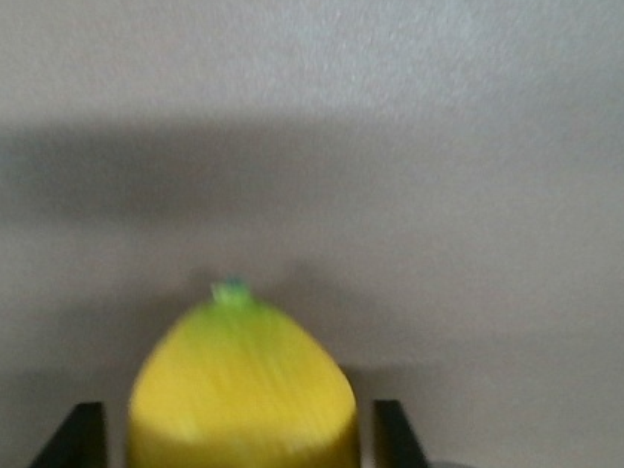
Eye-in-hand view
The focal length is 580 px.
- Euclidean distance to the lemon from fingertips: 4.1 cm
